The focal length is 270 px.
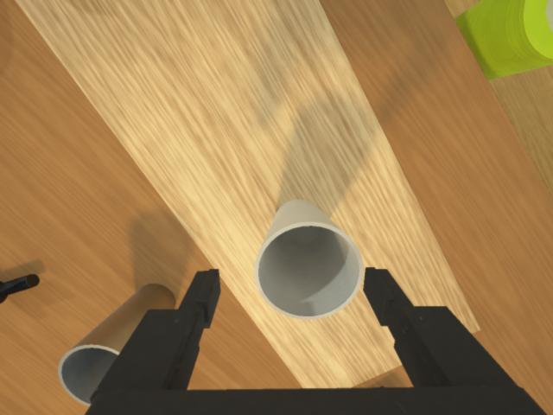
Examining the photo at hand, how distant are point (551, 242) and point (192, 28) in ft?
1.47

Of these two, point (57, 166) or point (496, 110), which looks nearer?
point (496, 110)

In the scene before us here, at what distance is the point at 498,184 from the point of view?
0.29 meters

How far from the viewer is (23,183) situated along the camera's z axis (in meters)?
0.30

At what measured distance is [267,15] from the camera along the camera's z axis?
251 millimetres

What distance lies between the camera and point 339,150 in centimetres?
28.3

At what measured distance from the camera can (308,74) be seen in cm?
26.4

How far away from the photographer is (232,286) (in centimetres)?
32.8

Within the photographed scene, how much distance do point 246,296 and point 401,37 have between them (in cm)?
31.9

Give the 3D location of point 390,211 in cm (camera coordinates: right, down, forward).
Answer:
(12.6, 0.4, 30.0)

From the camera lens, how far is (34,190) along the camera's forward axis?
0.986ft

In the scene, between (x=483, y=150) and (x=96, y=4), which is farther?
(x=483, y=150)

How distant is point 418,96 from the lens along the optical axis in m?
0.27

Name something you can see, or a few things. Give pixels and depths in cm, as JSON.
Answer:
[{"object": "cup", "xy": [307, 264], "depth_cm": 27.2}, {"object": "bolt", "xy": [17, 285], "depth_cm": 30.8}]

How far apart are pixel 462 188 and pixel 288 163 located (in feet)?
0.63

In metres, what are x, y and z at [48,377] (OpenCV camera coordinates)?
(-0.313, 0.233, 0.372)

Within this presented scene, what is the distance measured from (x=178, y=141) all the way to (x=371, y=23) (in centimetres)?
21.9

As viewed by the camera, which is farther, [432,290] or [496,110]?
[432,290]
